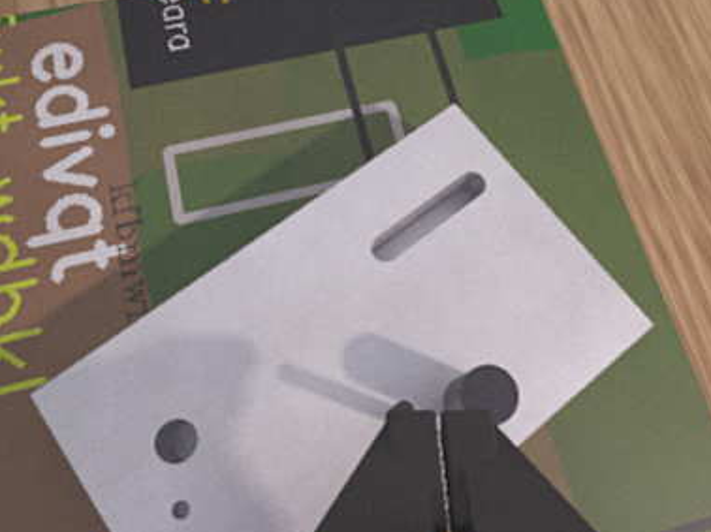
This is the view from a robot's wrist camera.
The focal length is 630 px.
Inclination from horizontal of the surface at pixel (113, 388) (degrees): 0
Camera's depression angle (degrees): 75
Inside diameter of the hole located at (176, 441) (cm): 1
